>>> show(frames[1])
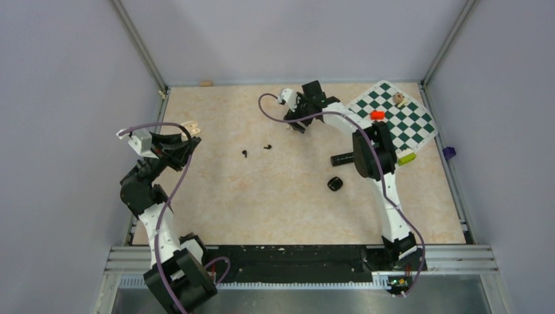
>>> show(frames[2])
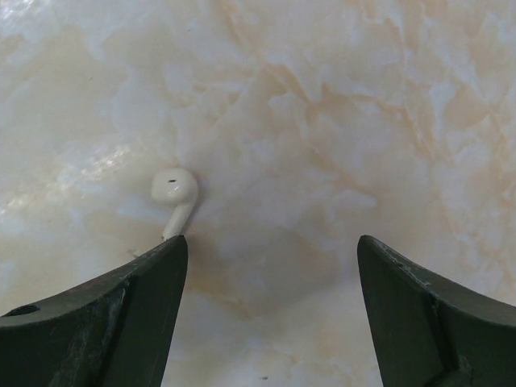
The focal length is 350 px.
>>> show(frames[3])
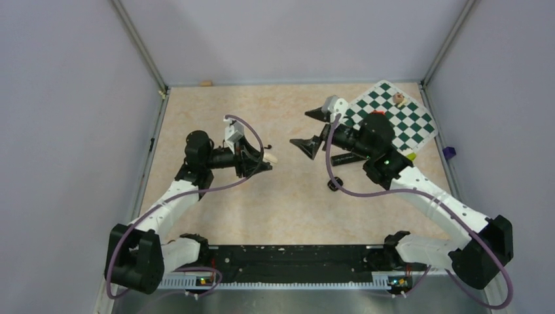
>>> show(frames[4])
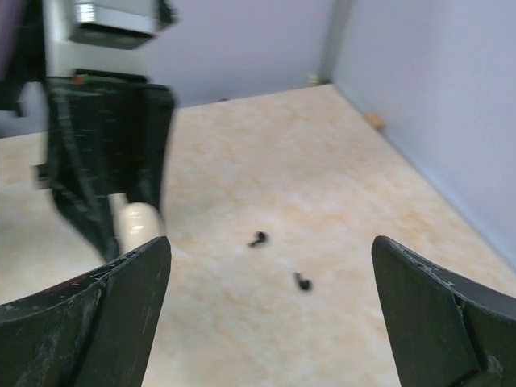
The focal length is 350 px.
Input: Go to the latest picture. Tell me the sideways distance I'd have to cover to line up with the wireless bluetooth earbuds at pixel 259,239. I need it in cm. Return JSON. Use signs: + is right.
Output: {"right_cm": -2.8}
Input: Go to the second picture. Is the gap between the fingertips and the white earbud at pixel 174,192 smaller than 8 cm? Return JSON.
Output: {"answer": true}
